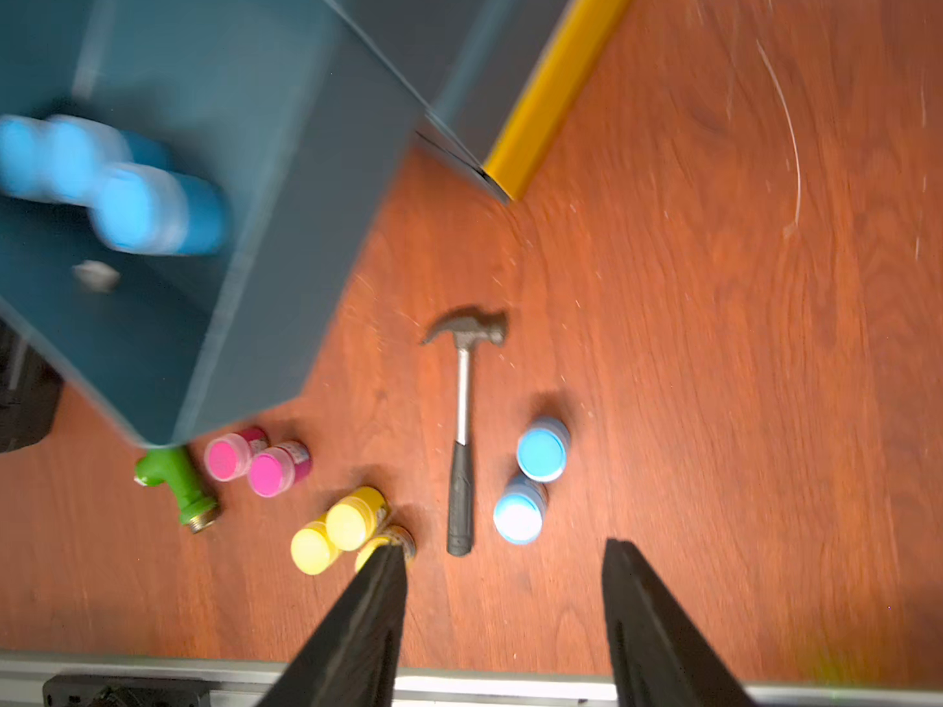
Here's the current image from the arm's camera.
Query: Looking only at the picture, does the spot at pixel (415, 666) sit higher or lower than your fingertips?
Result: lower
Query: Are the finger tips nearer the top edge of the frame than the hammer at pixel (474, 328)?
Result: no
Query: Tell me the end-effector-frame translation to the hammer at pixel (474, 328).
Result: left by 2.6 cm, down by 5.4 cm, forward by 21.5 cm
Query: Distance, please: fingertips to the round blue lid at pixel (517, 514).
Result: 20.7 cm
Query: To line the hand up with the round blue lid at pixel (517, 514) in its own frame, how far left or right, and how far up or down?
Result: right by 0.5 cm, down by 14.9 cm
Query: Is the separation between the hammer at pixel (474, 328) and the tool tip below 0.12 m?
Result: no
